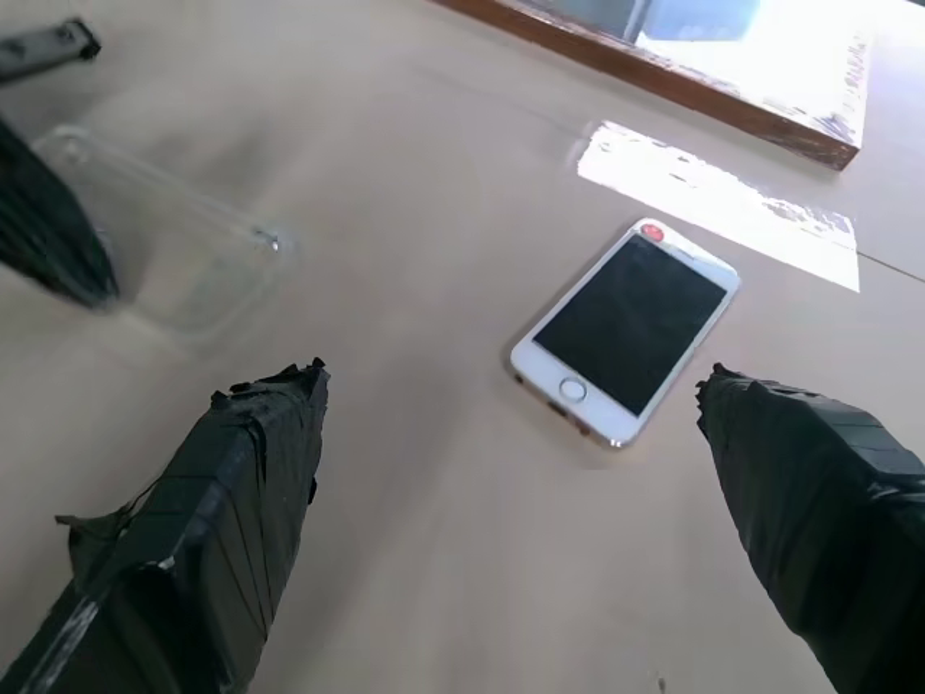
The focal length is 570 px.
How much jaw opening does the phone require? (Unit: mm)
53
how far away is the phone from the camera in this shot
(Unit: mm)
224
